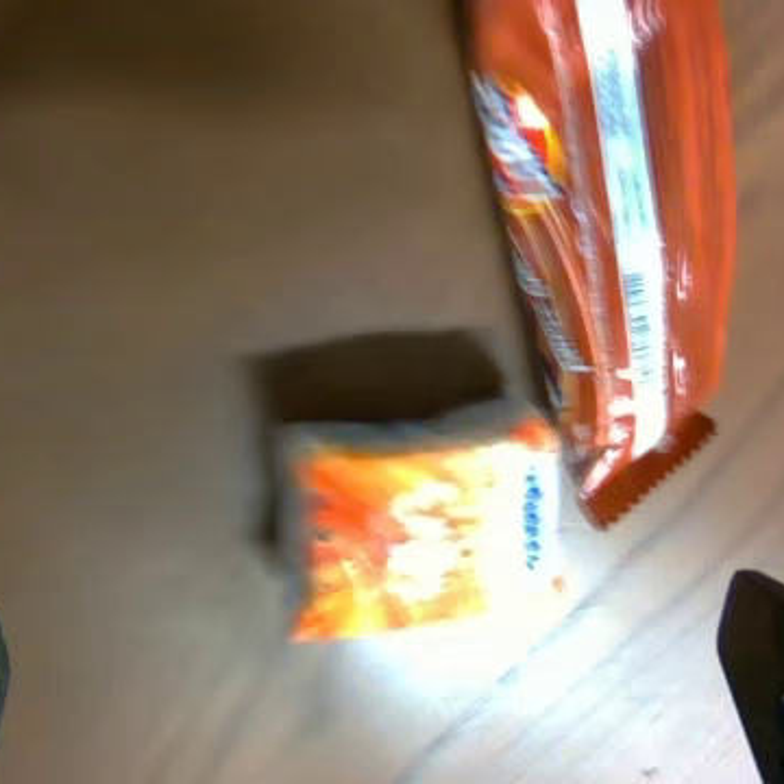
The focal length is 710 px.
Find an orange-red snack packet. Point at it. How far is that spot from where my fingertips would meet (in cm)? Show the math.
Where the fingertips would meet: pixel (344, 648), depth ≈ 9.5 cm
Orange-red snack packet: pixel (602, 99), depth ≈ 16.3 cm
Forward = object depth - fingertip depth = 16.3 - 9.5 = 6.8 cm
Right of the fingertips ≈ 6.0 cm
Down from the fingertips ≈ -10.2 cm
Distance = √(forward² + right² + down²) = √(6.8² + 6.0² + (-10.2)²) = 13.6 cm
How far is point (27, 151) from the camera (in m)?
0.157
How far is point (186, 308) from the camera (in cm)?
17.4
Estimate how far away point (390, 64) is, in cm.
16.8
